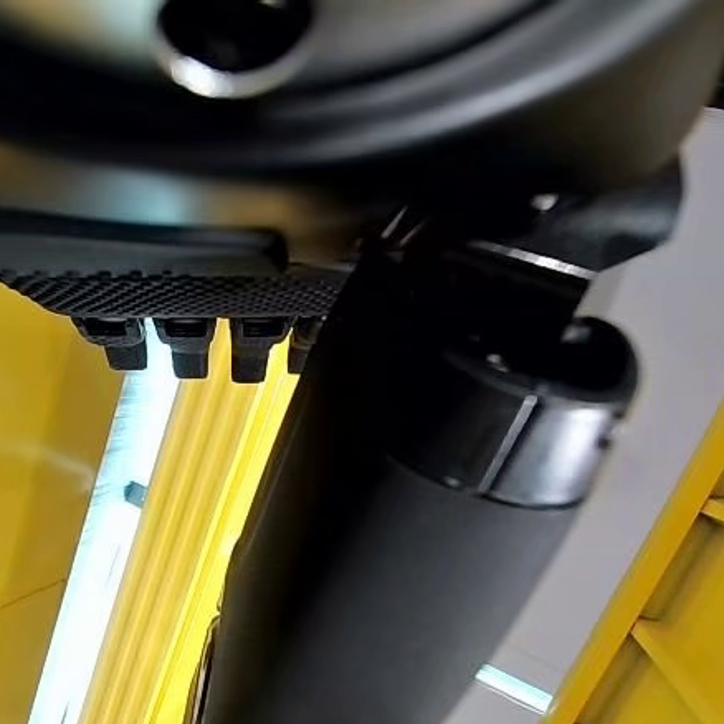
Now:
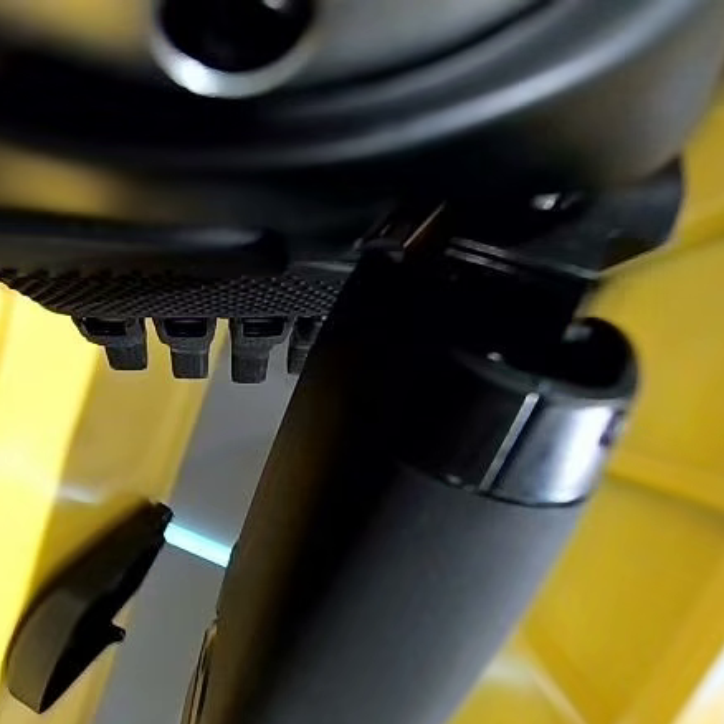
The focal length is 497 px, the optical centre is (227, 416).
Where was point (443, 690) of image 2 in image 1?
on the gripper
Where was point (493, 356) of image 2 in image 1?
on the gripper
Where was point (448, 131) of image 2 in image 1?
on the gripper
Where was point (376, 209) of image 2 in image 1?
on the gripper
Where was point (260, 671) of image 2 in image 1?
on the gripper
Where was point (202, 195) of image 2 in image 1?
on the gripper
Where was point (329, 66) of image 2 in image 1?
on the gripper
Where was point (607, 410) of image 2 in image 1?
on the gripper
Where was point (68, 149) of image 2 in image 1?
on the gripper
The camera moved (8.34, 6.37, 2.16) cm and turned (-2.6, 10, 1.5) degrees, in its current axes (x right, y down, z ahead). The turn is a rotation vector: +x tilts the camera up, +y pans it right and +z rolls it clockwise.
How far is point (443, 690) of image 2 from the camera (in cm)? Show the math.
In image 1: it moves with the camera, so can't triangulate
Depth by eye ≈ 6.5 cm
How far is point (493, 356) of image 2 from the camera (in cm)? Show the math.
In image 1: it moves with the camera, so can't triangulate
Depth by eye ≈ 5.0 cm
